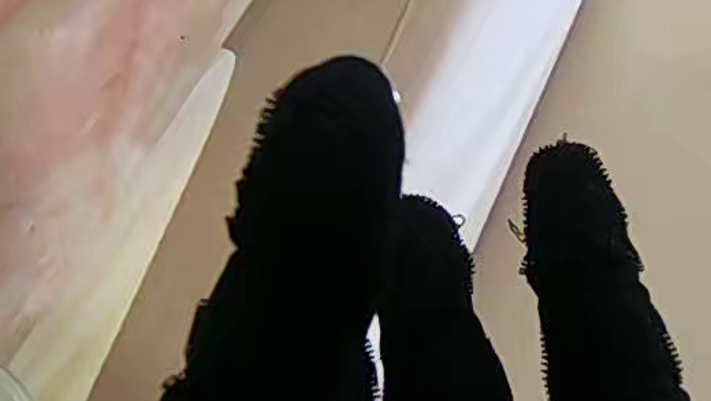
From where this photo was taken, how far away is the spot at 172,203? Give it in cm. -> 36.4
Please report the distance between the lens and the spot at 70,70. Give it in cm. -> 29.4
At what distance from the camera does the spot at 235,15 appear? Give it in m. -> 0.379
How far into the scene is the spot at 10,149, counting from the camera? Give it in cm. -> 28.9
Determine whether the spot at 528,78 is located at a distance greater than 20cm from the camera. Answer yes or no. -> Yes
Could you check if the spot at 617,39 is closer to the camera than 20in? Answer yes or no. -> Yes
